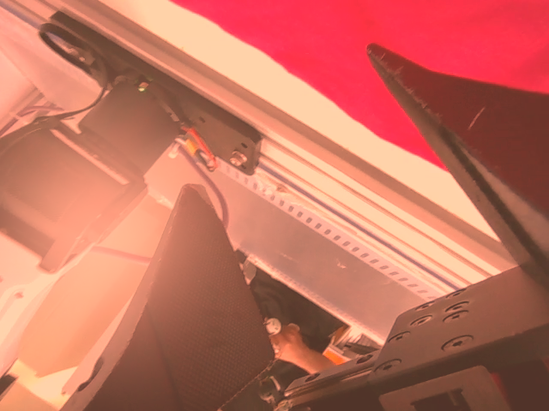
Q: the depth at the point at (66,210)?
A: about 9.0 inches
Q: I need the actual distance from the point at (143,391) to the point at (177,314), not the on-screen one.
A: about 0.7 inches
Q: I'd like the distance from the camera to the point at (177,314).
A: about 3.0 inches
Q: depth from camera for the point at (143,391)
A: about 2.5 inches
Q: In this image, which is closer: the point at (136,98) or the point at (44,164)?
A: the point at (44,164)
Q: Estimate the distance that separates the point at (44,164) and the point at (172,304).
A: about 8.1 inches
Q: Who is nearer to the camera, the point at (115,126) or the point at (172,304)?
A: the point at (172,304)
